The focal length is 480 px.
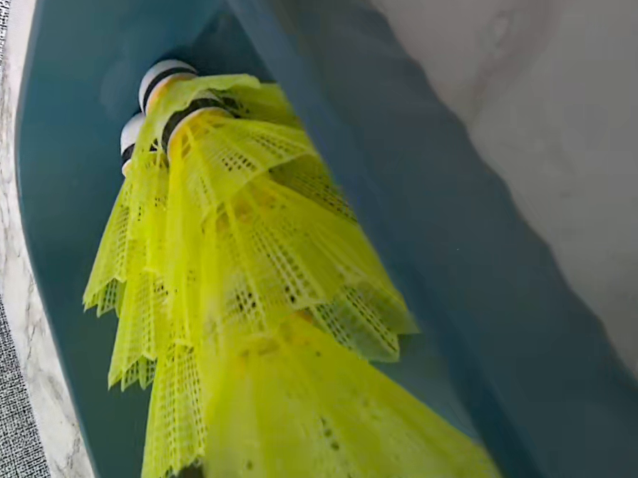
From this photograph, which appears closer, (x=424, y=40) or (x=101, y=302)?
(x=424, y=40)

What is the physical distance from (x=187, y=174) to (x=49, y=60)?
0.248ft

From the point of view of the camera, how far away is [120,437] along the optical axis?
0.554 ft

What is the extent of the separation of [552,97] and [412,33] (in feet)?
0.117

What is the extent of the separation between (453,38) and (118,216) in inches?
4.32

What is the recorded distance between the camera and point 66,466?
44.0cm

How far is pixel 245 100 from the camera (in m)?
0.140

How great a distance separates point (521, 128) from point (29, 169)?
0.171 metres

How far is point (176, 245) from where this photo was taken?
0.403ft

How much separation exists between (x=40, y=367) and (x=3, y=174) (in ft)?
0.631

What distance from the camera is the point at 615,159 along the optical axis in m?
0.109

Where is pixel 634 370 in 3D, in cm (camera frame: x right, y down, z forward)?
(6.0, 2.4, 11.5)

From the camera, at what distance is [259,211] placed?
11.0 cm

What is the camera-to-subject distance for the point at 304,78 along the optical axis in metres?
0.073

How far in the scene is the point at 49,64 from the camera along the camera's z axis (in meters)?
0.150

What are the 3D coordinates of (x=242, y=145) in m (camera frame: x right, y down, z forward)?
(-0.020, -0.023, 0.122)

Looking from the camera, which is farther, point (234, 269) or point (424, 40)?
point (424, 40)

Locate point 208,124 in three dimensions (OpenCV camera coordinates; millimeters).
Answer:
(-32, -31, 133)

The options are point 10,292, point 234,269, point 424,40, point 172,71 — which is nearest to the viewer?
point 234,269

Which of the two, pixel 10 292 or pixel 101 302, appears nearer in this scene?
pixel 101 302

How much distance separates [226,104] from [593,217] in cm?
9.2

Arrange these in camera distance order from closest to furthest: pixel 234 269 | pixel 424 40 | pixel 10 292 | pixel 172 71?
pixel 234 269 < pixel 424 40 < pixel 172 71 < pixel 10 292

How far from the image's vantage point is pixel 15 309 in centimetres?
49.5
